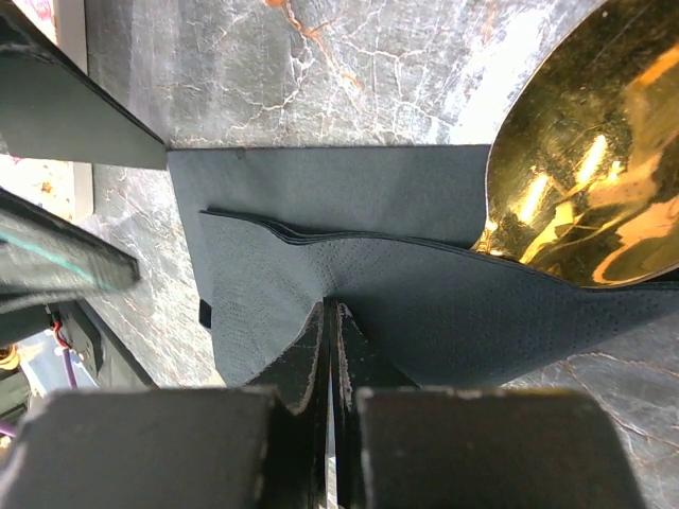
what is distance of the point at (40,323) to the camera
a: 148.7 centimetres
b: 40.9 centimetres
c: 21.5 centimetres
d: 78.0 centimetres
b
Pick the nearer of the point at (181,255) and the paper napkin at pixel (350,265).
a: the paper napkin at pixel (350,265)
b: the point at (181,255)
a
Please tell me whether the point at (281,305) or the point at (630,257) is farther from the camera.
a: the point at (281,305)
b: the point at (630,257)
a
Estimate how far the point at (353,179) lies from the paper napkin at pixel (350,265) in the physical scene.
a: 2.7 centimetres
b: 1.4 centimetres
a
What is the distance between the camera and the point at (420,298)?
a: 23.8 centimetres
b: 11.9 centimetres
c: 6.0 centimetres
b
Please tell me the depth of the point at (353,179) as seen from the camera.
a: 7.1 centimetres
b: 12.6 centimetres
b
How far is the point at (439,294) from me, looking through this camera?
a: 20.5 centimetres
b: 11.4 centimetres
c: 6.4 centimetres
b
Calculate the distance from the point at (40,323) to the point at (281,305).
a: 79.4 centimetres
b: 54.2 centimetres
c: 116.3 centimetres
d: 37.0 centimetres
d
